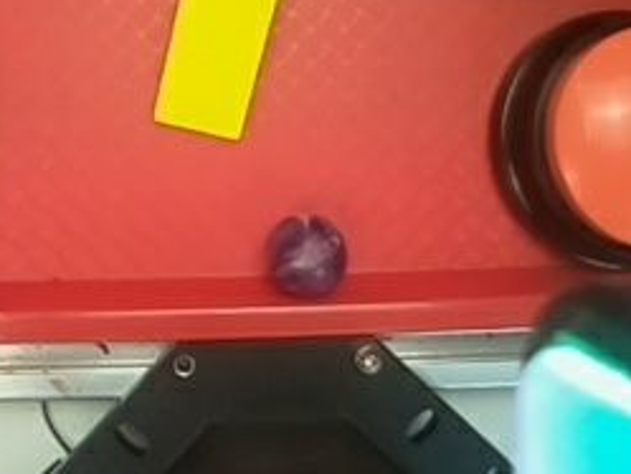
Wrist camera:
Input: Determine the physical width of the ball at pixel (307, 252). (in centimeters)
Output: 2.5cm.
Input: What is the distance between the camera and the ball at pixel (307, 252)? (in centimeters)
Output: 25.9cm.
